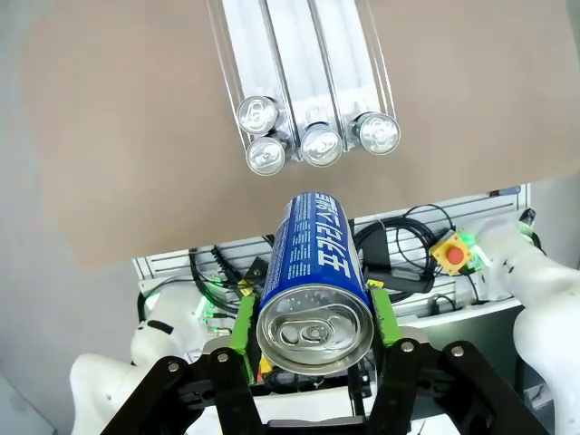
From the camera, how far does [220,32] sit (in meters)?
0.479

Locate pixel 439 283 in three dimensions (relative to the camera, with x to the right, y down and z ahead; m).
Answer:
(0.380, 0.155, 0.756)

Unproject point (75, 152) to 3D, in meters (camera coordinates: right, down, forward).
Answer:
(-0.442, -0.143, 0.569)

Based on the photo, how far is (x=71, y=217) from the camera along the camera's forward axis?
62.1cm

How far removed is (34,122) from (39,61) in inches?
5.56

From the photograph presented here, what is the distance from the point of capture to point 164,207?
595 millimetres

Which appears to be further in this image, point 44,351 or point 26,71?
point 44,351

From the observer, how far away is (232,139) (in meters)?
0.542

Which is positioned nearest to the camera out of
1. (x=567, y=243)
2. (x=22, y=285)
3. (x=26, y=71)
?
(x=26, y=71)

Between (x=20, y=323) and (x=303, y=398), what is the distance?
2694 millimetres

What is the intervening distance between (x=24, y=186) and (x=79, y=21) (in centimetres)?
171.4

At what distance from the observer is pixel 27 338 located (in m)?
2.122

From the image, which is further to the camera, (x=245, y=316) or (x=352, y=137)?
(x=352, y=137)

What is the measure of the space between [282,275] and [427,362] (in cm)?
6.7

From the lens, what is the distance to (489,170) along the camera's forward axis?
524mm

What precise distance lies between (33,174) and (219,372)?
217.5 cm

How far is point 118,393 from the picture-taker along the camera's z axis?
0.463 meters

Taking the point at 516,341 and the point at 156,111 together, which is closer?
the point at 516,341

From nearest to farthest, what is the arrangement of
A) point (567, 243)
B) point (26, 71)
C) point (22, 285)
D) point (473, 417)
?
point (473, 417)
point (26, 71)
point (567, 243)
point (22, 285)

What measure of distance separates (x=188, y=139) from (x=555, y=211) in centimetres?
189.2

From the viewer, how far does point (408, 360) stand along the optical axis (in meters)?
0.093

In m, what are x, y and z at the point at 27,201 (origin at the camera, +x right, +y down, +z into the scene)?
(-1.692, -0.130, 1.640)

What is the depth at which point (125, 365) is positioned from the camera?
528 mm
